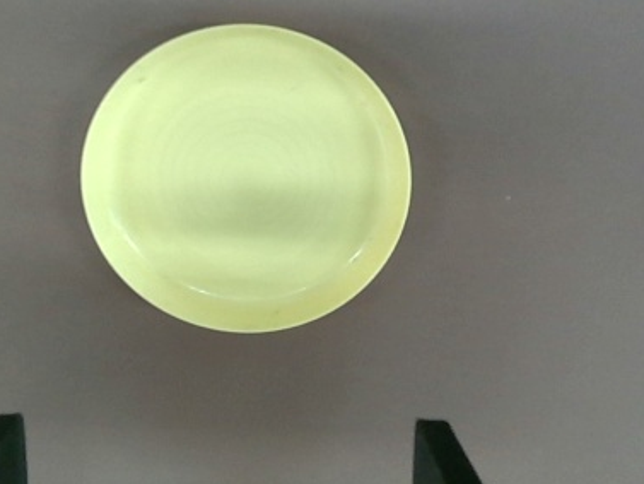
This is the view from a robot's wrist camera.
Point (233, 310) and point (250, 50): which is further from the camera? point (233, 310)
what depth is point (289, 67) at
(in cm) 35.9 centimeters
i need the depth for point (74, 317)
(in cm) 41.6 centimeters
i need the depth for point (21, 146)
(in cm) 36.6 centimeters
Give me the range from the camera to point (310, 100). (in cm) 36.7 centimeters
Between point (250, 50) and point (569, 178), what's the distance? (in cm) 20.3 centimeters
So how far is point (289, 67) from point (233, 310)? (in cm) 15.5 centimeters
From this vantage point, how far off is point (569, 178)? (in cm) 40.3 centimeters
